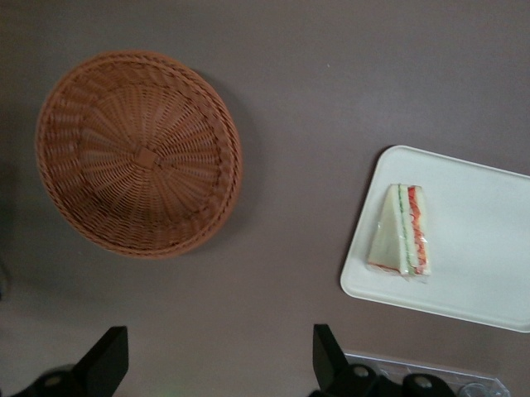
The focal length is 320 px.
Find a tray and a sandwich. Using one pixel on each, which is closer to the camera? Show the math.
Tray: pixel (480, 247), depth ≈ 53.6 cm
Sandwich: pixel (402, 231), depth ≈ 48.4 cm
Comparison: 48.4 < 53.6
Answer: sandwich
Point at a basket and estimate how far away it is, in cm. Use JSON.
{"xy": [137, 152], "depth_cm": 49.1}
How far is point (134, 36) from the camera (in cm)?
46.0
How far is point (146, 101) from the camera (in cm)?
46.8
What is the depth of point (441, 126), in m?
0.488
